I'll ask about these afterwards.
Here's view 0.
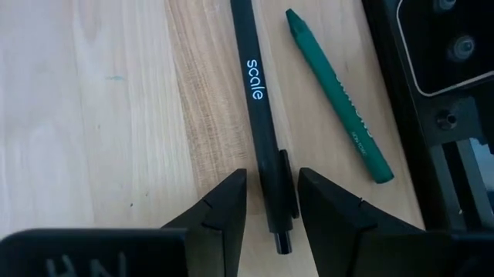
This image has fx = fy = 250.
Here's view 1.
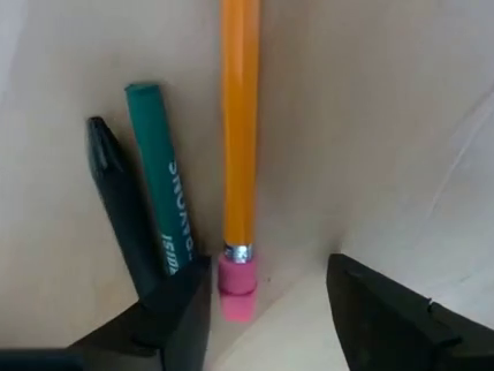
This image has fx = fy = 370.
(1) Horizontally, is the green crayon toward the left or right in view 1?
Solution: left
